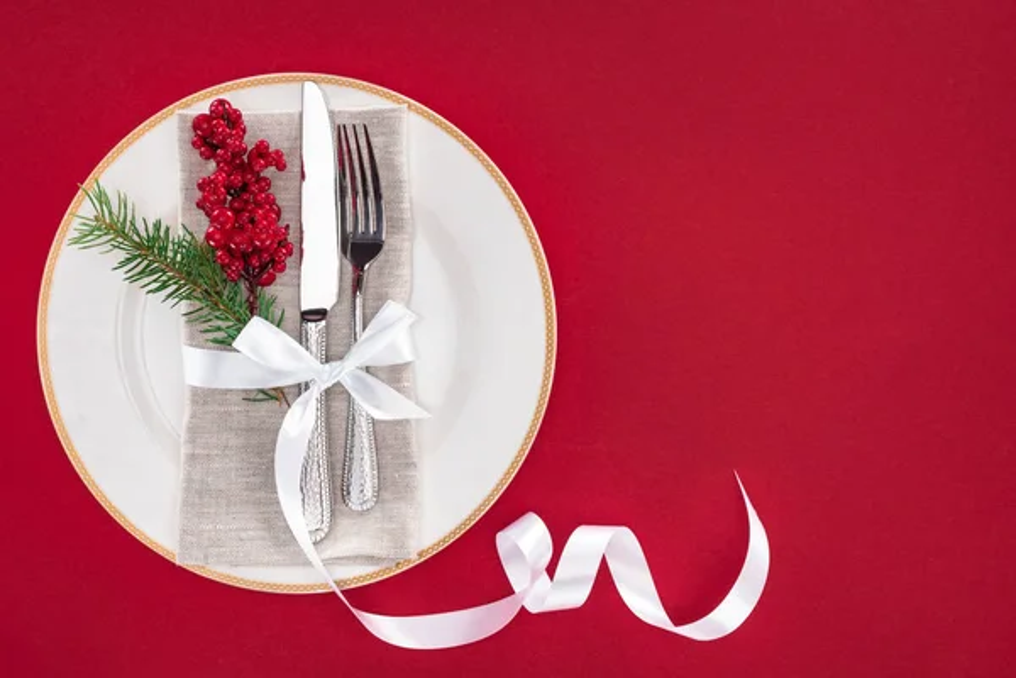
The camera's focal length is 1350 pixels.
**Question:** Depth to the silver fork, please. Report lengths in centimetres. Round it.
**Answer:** 70 cm

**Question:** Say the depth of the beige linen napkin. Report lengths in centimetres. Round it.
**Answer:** 71 cm

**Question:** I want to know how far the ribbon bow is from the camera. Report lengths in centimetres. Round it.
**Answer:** 69 cm

